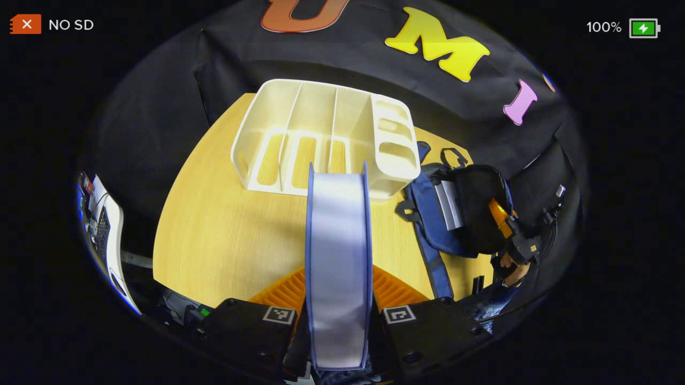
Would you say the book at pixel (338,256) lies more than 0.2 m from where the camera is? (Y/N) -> N.
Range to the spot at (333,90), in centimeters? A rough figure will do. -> 31 cm.
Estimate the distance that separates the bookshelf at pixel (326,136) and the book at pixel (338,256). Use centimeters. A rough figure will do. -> 43 cm.
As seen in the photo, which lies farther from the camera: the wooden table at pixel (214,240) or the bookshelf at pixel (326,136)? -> The bookshelf.
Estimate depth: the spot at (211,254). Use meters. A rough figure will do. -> 0.26 m.
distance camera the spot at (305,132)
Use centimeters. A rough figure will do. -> 44 cm.
